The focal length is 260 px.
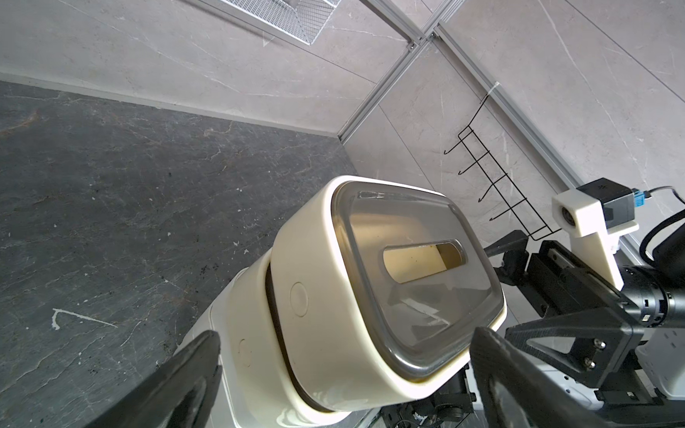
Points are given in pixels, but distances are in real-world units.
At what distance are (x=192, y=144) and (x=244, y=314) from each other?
0.497 metres

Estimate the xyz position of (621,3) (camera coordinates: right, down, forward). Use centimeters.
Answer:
(57.7, -40.8, 50.4)

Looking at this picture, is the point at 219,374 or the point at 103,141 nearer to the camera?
the point at 219,374

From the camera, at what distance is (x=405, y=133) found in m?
0.880

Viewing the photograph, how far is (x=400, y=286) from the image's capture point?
5.47 inches

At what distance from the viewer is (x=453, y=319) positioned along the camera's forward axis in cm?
15.3

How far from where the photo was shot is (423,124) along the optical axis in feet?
2.733

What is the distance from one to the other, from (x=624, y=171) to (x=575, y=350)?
0.551 m

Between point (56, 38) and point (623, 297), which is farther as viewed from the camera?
point (56, 38)

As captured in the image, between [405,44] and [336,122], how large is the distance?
330mm

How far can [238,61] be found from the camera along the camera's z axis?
1.953 feet

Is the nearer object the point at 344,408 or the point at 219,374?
the point at 219,374

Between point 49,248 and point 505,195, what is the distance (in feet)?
2.924

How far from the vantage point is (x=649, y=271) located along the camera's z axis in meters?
0.231

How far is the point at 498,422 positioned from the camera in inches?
3.30

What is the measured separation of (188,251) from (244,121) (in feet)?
1.268

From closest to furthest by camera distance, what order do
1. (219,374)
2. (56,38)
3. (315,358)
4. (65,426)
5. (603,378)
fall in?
(219,374)
(315,358)
(603,378)
(65,426)
(56,38)

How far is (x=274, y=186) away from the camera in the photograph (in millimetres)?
645

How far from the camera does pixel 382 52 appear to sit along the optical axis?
777 mm

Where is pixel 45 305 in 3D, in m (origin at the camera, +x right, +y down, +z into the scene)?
(-0.358, 0.103, 0.324)

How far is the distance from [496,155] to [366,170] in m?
0.450

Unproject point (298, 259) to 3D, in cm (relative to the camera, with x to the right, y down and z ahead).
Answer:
(-2.3, 2.2, 14.0)

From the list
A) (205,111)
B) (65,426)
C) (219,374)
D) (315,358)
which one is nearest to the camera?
(219,374)
